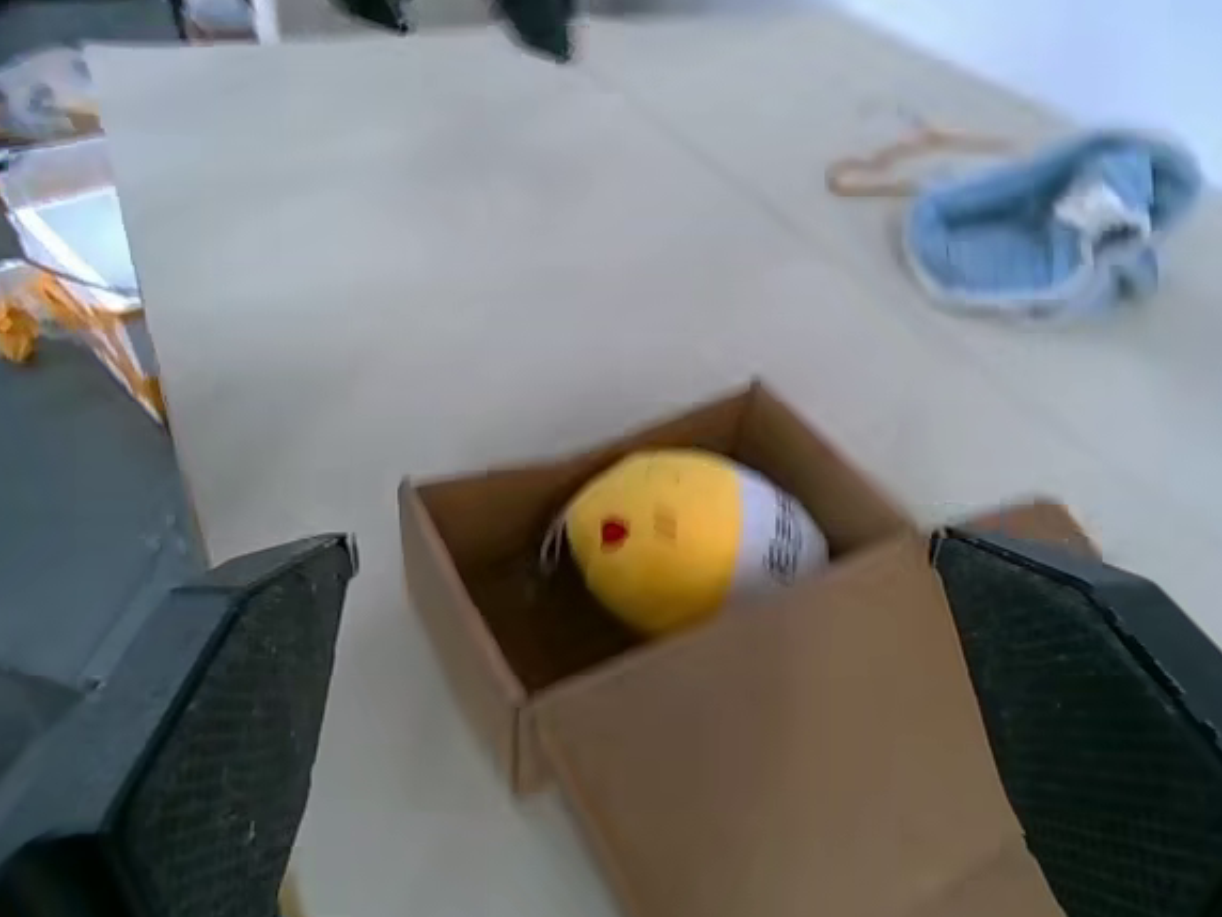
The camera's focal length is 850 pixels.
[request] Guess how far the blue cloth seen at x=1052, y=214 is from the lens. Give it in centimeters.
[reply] Depth: 50.4 cm.
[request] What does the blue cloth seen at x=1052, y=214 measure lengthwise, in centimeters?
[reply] Looks like 17.2 cm.
